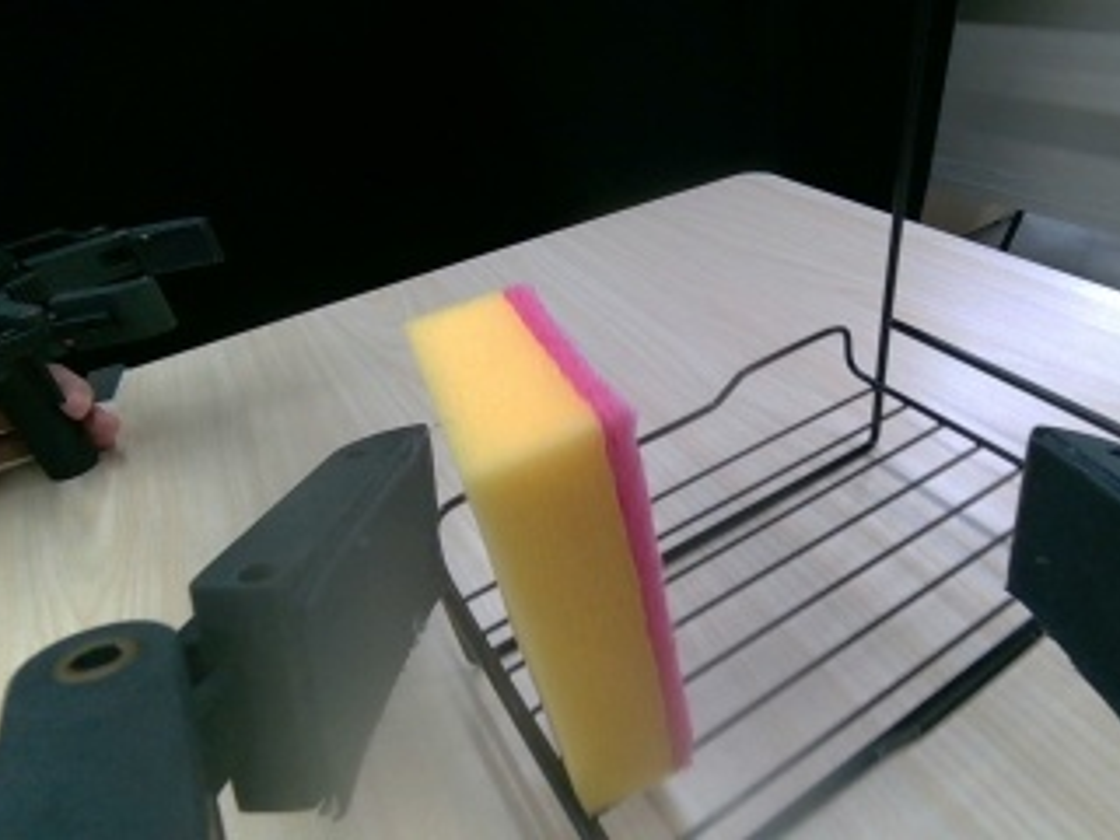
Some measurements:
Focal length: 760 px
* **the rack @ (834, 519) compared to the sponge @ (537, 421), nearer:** sponge
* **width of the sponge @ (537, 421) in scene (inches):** 1.2
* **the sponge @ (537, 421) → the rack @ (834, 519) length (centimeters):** 20.2
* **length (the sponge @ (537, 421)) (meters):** 0.119
